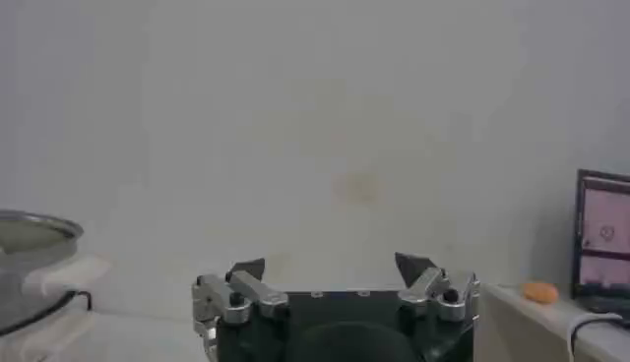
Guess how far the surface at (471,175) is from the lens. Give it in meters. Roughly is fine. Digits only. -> 0.67
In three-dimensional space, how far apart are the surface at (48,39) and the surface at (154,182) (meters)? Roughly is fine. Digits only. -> 0.34
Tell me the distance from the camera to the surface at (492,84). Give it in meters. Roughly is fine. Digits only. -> 0.66
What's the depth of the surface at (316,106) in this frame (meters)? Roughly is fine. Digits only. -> 0.64
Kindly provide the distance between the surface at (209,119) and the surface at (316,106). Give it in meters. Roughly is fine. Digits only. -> 0.21
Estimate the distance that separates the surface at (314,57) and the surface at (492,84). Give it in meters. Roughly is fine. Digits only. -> 0.37
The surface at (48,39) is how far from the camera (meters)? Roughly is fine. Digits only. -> 0.62
